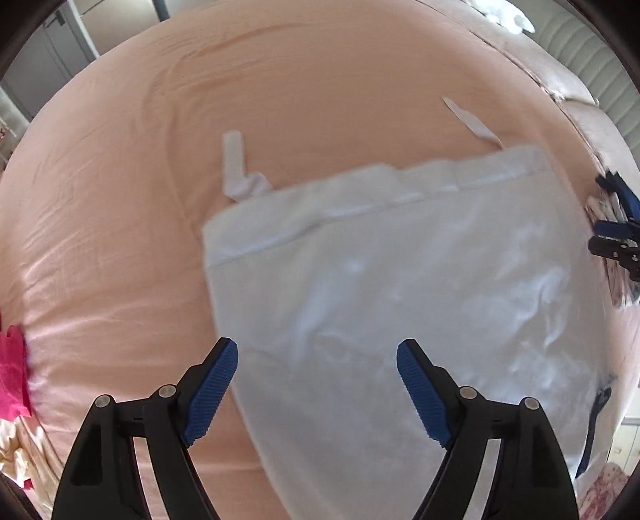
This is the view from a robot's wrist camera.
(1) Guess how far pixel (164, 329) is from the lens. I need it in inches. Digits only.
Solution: 6
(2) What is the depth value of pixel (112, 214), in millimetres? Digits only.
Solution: 178
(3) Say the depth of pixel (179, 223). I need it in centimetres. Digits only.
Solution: 18
